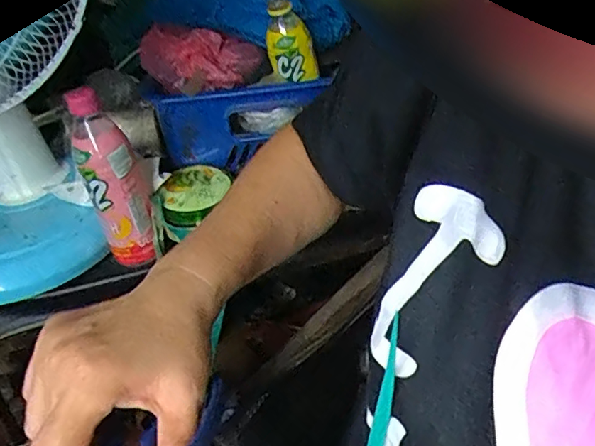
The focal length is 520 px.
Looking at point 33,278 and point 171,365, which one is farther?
point 33,278

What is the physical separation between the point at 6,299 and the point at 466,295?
1.778ft

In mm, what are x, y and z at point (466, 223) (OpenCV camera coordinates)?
(72, 0, 221)

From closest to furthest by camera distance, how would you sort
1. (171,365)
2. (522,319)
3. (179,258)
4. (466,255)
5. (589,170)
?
1. (589,170)
2. (522,319)
3. (466,255)
4. (171,365)
5. (179,258)

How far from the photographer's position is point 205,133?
681 millimetres

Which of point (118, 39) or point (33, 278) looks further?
point (118, 39)

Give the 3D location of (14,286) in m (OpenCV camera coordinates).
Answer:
(-0.315, 0.071, 0.575)

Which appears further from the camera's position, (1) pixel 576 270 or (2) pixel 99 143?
(2) pixel 99 143

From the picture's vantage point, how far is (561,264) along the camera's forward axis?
0.561 feet

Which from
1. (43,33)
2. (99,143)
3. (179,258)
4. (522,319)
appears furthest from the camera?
(99,143)

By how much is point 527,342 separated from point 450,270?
0.153ft

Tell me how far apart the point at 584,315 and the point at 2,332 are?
2.035 feet

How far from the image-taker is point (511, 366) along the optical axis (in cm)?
19.3

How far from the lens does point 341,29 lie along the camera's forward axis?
73.2 centimetres

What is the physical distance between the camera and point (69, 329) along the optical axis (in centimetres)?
26.7

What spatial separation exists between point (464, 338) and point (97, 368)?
166 millimetres

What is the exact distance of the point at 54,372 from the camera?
9.75 inches

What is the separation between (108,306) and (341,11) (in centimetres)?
58.8

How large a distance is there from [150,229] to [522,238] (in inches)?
19.41

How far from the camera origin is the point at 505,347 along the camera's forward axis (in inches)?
7.60

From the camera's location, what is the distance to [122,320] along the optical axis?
0.883ft

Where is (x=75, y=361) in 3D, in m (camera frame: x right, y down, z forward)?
(-0.105, 0.065, 0.243)

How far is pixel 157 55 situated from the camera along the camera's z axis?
668 millimetres
